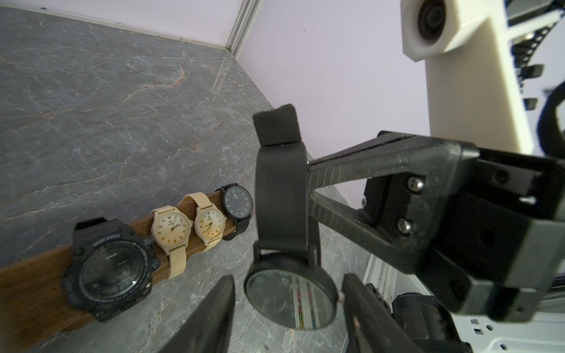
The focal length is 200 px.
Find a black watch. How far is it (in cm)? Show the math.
Pixel: (289, 297)
Opposite edges: (259, 149), (299, 329)
Apparent size = sqrt((299 - 259)^2 + (329 - 149)^2) = 184 px
Actual size ≈ 7.4 cm
Distance = focal length * actual size / apparent size = 200 * 7.4 / 184 = 8.0 cm
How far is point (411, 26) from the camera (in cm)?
8.8
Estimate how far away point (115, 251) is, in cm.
14.5
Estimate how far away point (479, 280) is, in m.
0.07
